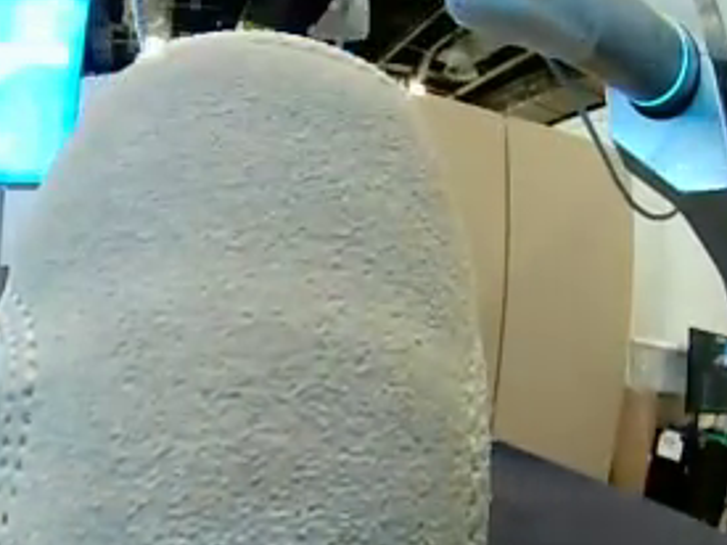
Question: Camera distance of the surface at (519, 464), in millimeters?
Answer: 411 millimeters

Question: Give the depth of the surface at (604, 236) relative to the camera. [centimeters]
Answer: 274.4 centimeters

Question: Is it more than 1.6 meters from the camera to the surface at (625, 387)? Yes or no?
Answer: Yes

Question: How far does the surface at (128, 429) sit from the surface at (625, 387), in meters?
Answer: 3.117 meters

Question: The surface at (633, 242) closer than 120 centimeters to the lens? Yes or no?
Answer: No

